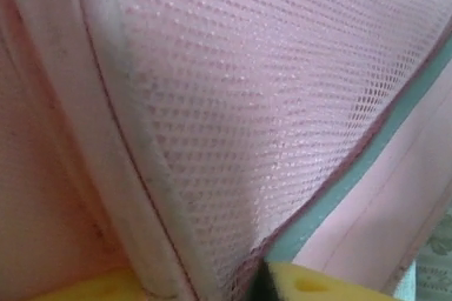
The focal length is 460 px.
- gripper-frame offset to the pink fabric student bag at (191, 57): 0 cm to the left / 5 cm up / 0 cm back.
